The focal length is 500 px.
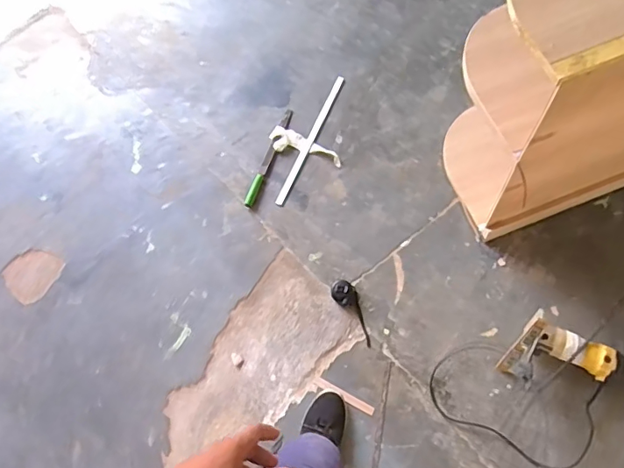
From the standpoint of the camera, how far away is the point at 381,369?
1307mm

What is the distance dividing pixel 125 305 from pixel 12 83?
46.04 inches

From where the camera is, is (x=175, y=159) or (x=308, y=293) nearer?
(x=308, y=293)

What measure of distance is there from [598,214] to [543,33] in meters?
0.768

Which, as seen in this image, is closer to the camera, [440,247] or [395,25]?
[440,247]

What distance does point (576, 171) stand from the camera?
1.209 m

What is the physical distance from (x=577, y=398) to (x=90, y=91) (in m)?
1.892

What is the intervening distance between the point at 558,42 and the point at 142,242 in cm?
125.9

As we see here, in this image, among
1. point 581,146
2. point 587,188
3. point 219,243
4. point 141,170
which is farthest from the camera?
point 141,170

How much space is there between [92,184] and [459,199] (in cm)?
119.1

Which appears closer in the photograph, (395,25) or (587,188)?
(587,188)

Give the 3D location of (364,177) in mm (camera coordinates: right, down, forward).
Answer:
(161, -175, 1552)

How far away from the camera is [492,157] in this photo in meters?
1.469

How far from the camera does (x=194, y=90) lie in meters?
1.783

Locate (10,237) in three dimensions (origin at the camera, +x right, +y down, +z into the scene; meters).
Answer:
(-0.981, 0.010, 1.632)

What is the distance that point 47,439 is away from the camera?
1322mm

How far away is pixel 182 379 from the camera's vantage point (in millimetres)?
1376

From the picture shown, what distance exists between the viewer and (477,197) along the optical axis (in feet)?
4.680

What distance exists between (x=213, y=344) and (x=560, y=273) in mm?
970

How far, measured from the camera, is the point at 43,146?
1793mm

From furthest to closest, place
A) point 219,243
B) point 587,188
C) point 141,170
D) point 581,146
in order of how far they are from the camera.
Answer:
point 141,170 > point 219,243 > point 587,188 > point 581,146

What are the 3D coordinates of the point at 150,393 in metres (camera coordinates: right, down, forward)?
(-0.440, 0.435, 1.365)

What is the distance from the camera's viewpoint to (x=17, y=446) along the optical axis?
1321mm
